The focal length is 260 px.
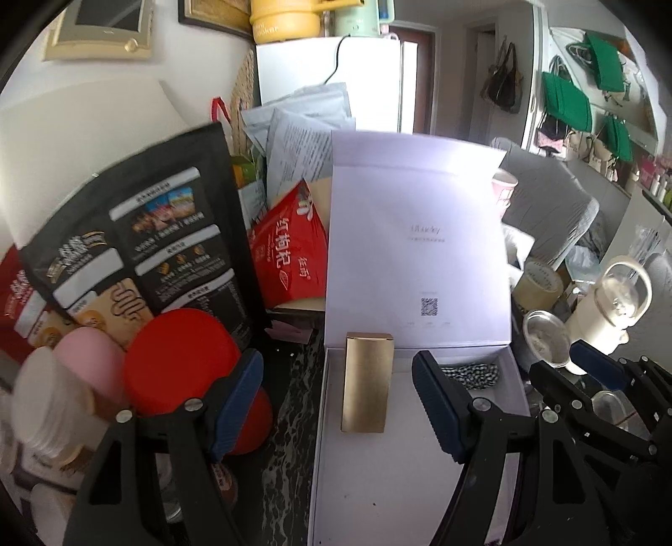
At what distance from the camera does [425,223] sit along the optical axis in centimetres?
28.1

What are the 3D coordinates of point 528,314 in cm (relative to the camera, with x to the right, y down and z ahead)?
(27.1, 4.2, 28.5)

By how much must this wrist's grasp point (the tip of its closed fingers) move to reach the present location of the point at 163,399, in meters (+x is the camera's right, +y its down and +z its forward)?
(-0.114, 0.042, 0.001)

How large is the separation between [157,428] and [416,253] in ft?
0.898

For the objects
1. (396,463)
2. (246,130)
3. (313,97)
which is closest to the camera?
(396,463)

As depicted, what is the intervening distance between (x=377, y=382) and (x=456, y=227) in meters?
0.198

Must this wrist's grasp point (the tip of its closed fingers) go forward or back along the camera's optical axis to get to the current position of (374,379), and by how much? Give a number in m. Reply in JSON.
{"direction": "forward", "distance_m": 0.094}

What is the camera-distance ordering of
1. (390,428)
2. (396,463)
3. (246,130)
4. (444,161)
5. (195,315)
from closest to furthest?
(195,315)
(396,463)
(390,428)
(444,161)
(246,130)

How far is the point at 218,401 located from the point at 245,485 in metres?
0.221

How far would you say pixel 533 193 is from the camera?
49.4 cm

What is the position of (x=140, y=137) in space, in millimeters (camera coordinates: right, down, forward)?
(-291, -221, 257)

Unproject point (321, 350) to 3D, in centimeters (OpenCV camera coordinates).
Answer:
(-1.7, 8.5, 32.6)

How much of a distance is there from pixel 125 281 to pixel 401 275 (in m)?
0.274

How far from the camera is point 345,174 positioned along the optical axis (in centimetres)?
29.8

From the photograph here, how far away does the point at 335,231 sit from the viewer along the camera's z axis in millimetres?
285

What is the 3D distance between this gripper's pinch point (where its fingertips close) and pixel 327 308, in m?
0.139

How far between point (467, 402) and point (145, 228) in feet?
0.789

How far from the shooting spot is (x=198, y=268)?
212mm

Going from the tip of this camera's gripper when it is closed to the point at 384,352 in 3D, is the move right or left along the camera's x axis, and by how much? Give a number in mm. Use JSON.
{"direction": "right", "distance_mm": 45}

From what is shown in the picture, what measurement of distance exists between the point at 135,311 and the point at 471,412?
0.257 meters

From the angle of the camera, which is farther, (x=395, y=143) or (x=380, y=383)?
(x=395, y=143)

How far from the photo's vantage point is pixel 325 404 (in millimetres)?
236

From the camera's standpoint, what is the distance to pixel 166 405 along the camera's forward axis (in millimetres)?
131

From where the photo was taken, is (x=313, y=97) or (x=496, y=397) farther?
(x=313, y=97)

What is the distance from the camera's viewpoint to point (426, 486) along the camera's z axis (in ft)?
0.636

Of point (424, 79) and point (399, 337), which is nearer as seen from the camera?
point (399, 337)

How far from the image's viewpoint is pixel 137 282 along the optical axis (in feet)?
0.584
